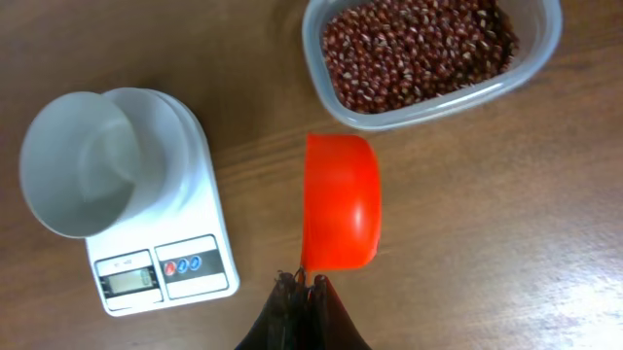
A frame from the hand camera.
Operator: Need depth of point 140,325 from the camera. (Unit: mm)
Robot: About 335 mm.
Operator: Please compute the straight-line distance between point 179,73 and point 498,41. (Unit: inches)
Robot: My estimate is 11.8 in.
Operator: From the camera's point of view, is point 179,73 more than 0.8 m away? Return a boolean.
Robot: False
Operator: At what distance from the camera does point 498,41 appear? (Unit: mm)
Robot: About 233 mm.
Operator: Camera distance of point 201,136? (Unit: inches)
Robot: About 12.1 in from the camera.
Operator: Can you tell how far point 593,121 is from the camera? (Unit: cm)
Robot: Roughly 25.3 cm.
